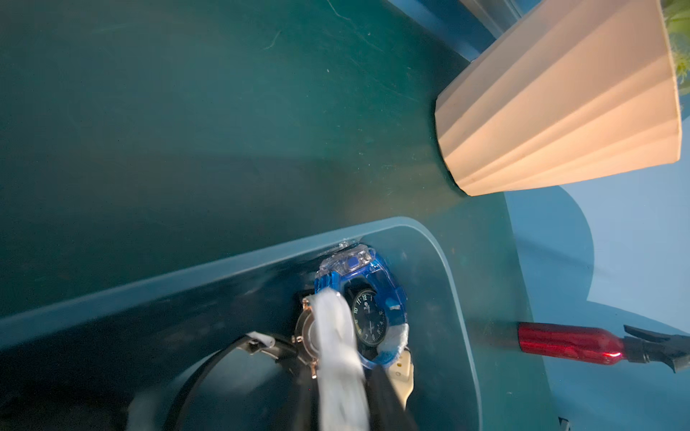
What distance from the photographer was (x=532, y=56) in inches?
8.89

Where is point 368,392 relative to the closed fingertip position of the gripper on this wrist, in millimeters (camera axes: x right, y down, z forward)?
(9, 2, -14)

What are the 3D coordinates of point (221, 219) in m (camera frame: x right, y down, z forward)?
(-0.067, -0.003, 0.134)

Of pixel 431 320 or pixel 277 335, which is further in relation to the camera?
pixel 431 320

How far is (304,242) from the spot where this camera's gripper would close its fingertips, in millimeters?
47

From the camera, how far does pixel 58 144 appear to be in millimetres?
99

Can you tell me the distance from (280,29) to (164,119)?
11.1cm

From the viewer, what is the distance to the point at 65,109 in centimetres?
10.2

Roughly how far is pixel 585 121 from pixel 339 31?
0.228m

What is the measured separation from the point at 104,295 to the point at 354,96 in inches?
8.47

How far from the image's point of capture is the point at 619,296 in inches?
15.99

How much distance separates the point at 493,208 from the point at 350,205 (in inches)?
12.67

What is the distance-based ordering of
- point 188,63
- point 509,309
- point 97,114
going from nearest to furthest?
point 97,114
point 188,63
point 509,309

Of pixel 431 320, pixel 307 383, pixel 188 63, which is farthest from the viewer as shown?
pixel 431 320

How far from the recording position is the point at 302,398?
7.4 centimetres

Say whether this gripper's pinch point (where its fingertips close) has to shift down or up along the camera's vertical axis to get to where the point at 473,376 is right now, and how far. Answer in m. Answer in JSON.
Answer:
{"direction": "down", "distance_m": 0.043}

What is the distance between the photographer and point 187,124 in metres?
0.130

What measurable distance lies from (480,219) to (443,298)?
0.251 m

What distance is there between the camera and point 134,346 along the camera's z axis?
0.339ft

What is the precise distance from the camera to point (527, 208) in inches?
18.12

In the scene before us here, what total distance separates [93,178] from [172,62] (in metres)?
0.071

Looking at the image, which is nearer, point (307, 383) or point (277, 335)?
point (307, 383)

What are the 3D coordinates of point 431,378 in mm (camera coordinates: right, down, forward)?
(67, 106, 178)

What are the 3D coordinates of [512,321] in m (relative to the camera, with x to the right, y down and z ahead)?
(0.276, 0.145, 0.387)

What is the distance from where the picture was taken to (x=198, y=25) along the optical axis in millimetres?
142

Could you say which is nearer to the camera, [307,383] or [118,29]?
[307,383]

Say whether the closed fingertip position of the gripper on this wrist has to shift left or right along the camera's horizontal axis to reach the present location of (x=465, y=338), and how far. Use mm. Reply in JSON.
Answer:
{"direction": "right", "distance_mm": 82}
